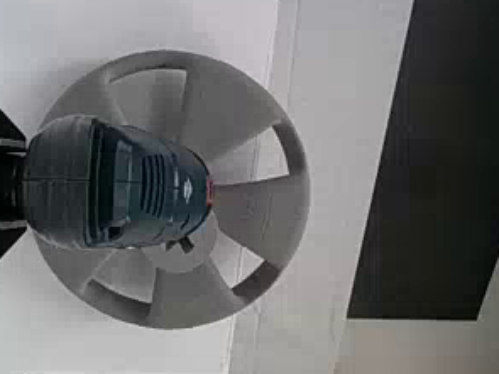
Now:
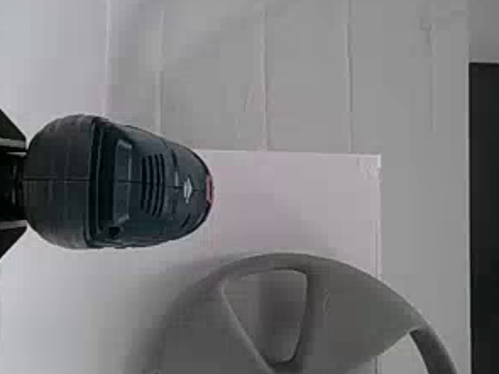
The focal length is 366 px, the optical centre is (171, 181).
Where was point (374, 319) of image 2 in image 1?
[242, 110]
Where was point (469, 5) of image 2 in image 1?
out of view
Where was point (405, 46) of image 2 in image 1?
out of view
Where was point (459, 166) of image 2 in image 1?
[394, 50]
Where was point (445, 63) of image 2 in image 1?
out of view
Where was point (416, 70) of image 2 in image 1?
out of view
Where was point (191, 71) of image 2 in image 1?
out of view
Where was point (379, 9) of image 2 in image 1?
out of view
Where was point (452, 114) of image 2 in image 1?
out of view
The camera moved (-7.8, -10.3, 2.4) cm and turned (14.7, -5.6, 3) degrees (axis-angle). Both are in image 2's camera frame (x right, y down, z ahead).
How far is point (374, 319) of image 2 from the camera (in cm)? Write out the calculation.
Match in image 1: (242, 110)
Lens distortion: small
Without the rotation = (242, 110) rotated by (-14.7, 5.6, -3) degrees = (277, 200)
Shift in y = 200 - 319 = -119 px
Pixels from centre = 200 - 181 = 19 px
Depth = (focal length * move down - pixels from centre * move ahead) / shift = (366 * (-10.3) - 19 * 2.4) / (-119) = (-3769.8 - 45.6) / (-119) = -3815.4 / (-119) = 32.1 cm
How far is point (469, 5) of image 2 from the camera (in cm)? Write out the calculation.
Match in image 1: out of view, so can't triangulate
Depth: about 104.5 cm
